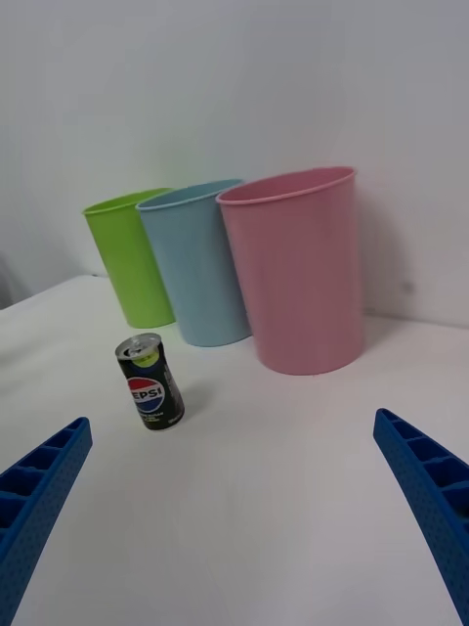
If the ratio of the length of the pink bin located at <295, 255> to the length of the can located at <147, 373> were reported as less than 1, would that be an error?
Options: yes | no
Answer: yes
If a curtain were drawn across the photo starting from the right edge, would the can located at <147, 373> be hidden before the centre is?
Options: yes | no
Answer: no
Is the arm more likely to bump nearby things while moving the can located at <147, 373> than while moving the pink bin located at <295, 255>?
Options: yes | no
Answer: no
